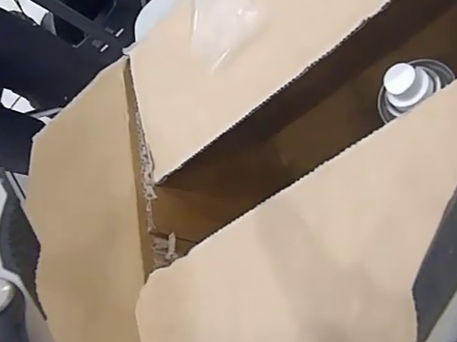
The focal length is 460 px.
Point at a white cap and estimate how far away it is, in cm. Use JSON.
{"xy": [407, 83], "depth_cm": 23.0}
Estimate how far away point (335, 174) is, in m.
0.175
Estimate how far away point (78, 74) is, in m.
0.957
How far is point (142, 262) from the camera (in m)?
0.246
